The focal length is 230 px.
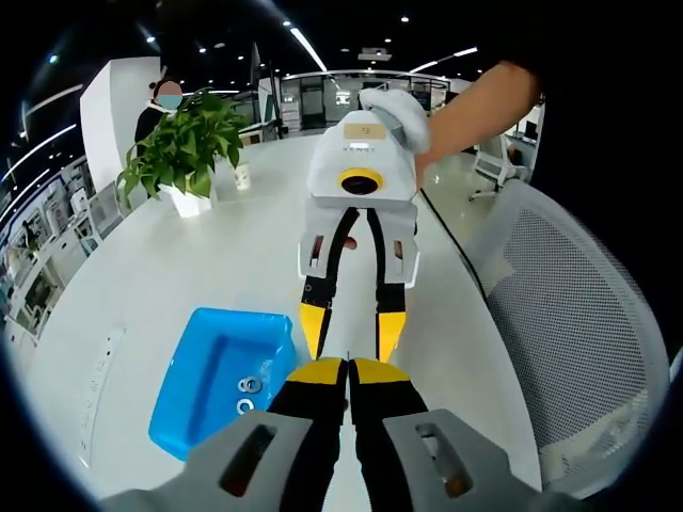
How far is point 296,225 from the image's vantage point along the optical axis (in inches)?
17.50

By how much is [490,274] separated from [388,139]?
291mm

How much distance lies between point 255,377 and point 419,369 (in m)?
0.17

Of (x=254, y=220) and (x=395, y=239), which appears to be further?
(x=254, y=220)

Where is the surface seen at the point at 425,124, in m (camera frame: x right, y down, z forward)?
(0.052, -0.086, 0.122)

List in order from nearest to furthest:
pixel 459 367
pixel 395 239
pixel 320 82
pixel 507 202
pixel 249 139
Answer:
pixel 395 239
pixel 459 367
pixel 507 202
pixel 249 139
pixel 320 82

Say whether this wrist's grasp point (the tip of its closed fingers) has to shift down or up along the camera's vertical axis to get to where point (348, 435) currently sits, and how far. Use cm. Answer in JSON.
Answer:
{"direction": "down", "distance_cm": 10.4}

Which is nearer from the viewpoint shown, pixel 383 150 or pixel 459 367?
pixel 383 150

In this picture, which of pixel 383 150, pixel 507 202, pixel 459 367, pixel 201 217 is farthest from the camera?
pixel 201 217

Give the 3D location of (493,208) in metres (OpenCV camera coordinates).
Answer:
(0.235, -0.076, 0.297)

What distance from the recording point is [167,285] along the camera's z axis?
0.32m

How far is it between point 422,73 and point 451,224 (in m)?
4.93

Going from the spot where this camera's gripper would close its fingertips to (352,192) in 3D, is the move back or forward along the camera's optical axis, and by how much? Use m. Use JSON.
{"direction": "forward", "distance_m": 0.025}

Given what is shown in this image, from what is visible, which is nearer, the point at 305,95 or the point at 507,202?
the point at 507,202

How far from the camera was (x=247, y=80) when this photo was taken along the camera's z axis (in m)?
3.64

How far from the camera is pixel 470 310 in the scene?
26.0cm

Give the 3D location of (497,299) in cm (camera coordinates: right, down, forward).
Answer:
(22.8, 6.4, 27.8)

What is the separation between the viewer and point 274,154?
105.4 centimetres

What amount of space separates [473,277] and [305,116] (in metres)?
6.06

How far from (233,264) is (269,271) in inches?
3.11

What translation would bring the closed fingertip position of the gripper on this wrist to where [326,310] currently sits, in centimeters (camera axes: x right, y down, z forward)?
(-1.9, -1.7, 5.4)

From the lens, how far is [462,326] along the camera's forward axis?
0.24 meters

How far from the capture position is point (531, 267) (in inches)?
8.95

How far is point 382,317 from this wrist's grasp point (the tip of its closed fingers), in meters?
0.06

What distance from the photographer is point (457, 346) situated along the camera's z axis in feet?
0.73

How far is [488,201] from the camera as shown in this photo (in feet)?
7.53

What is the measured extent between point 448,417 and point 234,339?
0.824ft
